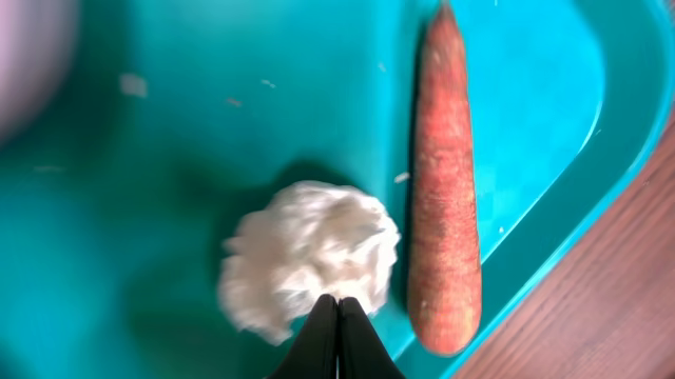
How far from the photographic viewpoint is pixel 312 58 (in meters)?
0.109

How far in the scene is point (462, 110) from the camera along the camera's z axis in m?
0.108

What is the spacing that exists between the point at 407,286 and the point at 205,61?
10.8 centimetres

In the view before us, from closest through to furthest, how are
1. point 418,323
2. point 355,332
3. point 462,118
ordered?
point 355,332, point 462,118, point 418,323

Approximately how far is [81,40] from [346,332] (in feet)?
0.343

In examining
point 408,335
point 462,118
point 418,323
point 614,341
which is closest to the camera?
point 462,118

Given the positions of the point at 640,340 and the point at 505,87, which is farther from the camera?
the point at 640,340

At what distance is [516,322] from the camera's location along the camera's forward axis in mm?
175

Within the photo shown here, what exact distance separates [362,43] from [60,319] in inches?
5.60

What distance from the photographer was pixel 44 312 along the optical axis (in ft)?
0.389

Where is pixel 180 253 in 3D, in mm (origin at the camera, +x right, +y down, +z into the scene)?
(-56, 22, 121)

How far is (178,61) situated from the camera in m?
0.102

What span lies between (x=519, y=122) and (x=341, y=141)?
0.234 feet

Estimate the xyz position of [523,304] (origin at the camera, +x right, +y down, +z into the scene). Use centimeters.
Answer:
(9.3, 5.8, 17.2)

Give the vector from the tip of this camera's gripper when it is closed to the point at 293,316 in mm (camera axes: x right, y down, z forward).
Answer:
(-15, 11, 26)

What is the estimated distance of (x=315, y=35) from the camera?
0.352 feet

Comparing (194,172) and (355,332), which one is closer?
(355,332)

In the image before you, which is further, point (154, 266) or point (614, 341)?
point (614, 341)

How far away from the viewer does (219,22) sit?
0.330 feet

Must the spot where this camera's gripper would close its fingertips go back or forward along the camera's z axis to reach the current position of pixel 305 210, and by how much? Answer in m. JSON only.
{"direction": "forward", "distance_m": 0.019}

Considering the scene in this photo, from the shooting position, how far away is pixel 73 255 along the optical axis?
0.374 feet

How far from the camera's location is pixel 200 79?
0.343 ft

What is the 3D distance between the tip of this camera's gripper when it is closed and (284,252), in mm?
30

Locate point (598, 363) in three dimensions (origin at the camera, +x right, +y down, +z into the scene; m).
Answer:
(0.154, 0.103, 0.201)

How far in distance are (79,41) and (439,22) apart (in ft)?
0.338

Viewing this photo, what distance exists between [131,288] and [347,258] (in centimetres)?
7.9

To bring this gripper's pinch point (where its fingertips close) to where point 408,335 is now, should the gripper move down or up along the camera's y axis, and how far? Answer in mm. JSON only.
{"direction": "down", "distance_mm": 33}
